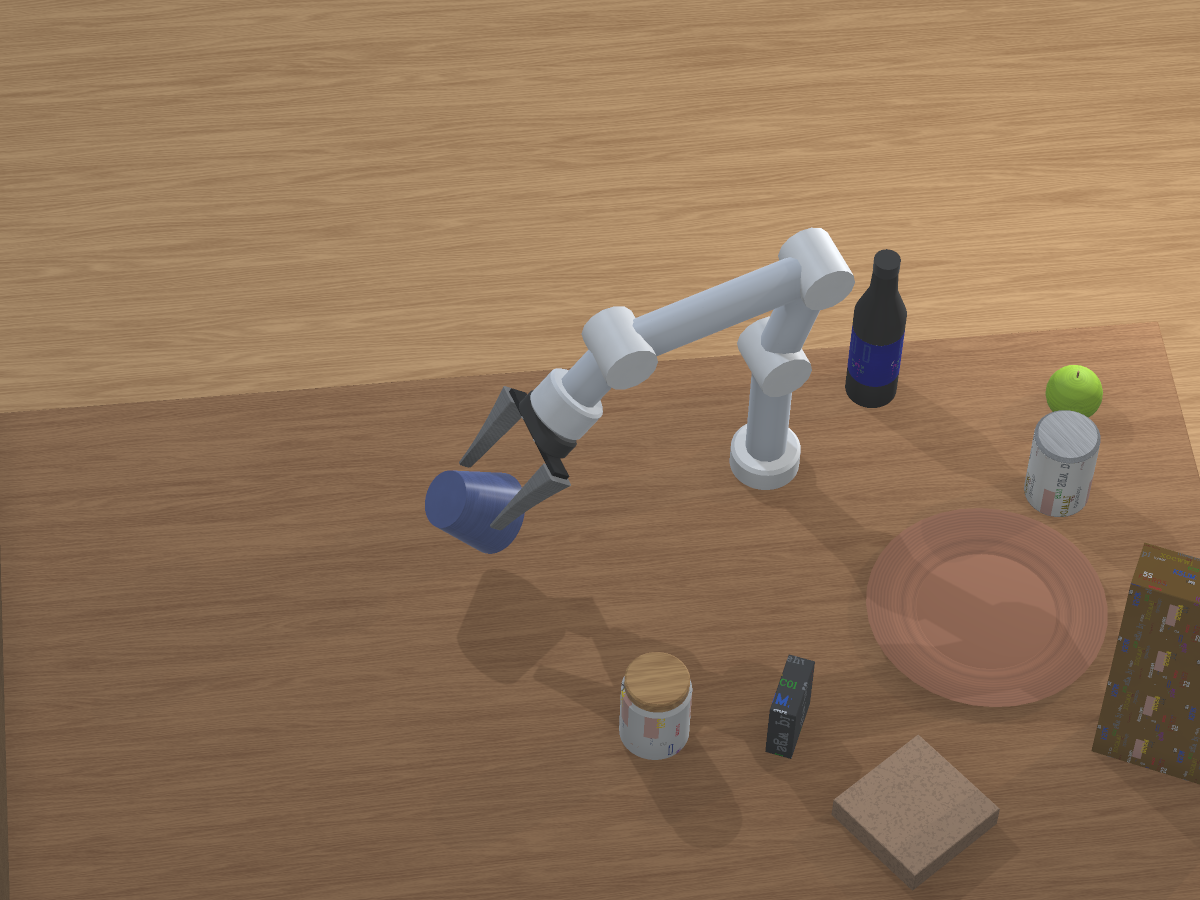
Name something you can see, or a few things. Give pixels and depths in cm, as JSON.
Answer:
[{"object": "can", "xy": [1062, 463], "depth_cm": 415.4}, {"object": "box", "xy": [789, 706], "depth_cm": 397.5}]

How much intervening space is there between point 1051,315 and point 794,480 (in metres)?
1.12

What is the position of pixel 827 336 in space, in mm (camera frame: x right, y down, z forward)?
(319, -159, 5247)

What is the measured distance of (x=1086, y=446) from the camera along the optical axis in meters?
4.16

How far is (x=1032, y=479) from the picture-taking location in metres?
4.21

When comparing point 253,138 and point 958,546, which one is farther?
point 253,138

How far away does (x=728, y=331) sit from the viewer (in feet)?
17.22

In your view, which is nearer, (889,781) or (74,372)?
(889,781)

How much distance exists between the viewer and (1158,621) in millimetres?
3830

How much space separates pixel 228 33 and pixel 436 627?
1.70 m

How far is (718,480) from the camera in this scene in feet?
13.97

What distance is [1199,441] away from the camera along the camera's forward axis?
5.15 meters

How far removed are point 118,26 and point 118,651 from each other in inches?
67.50

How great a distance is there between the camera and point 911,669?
4092mm

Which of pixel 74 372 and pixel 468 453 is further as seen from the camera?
pixel 74 372

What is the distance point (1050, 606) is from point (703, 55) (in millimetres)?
1637

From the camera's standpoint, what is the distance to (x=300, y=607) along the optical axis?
4140 millimetres

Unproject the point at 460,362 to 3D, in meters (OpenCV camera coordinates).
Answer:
(-0.194, -0.122, 5.205)
